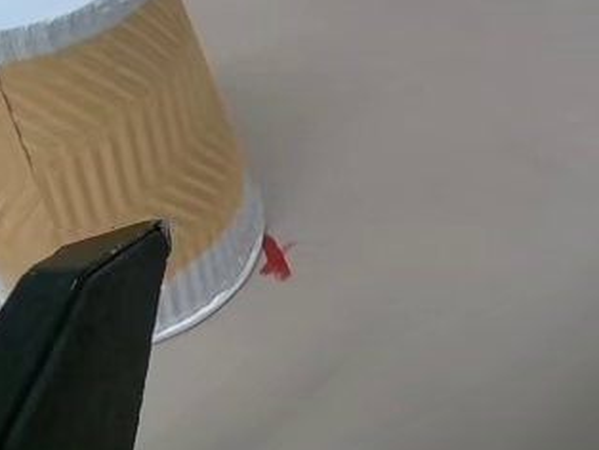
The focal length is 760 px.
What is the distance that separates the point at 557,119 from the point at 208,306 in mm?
123

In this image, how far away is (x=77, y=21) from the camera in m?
0.15

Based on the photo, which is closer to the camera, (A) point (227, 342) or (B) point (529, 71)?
(A) point (227, 342)

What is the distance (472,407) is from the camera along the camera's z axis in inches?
6.73

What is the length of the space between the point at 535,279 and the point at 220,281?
8.2 centimetres

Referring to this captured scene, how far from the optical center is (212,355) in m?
0.19

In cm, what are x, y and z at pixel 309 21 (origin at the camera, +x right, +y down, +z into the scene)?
(0.4, -7.6, 28.0)

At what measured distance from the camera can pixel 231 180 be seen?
0.649ft

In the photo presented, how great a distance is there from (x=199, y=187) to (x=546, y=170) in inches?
4.04

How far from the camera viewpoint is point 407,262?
0.20m

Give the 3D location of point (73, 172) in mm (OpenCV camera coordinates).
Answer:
(-49, -11, 168)

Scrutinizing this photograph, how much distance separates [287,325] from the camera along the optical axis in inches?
7.69

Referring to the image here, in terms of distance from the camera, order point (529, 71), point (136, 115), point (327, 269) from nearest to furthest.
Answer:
point (136, 115) → point (327, 269) → point (529, 71)

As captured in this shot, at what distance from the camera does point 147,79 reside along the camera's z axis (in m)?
0.17

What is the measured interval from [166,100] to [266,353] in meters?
0.07

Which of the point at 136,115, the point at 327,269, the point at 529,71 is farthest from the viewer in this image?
the point at 529,71

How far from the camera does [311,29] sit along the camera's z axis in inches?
10.92

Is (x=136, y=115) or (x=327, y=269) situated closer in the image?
(x=136, y=115)

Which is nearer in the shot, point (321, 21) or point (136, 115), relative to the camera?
point (136, 115)

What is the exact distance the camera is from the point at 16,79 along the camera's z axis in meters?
0.15

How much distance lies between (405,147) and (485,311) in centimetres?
6.5

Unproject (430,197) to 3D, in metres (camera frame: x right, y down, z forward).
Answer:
(0.038, -0.008, 0.218)
